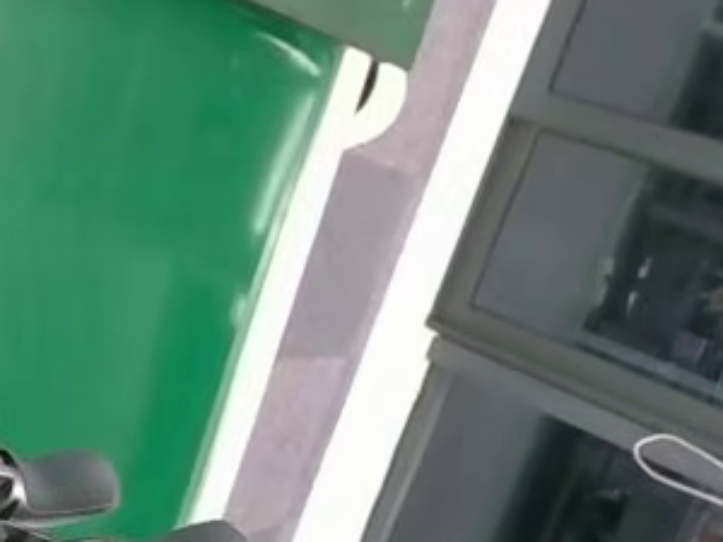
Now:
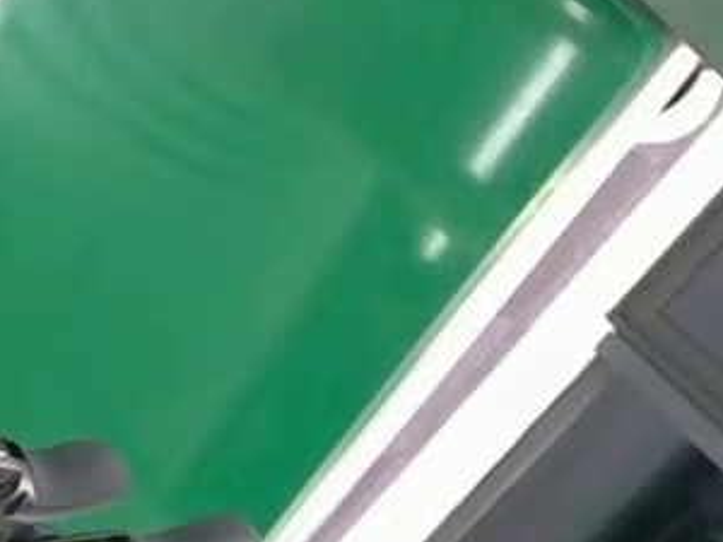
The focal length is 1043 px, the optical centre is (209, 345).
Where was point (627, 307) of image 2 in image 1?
[441, 309]
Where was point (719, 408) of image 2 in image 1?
[560, 374]
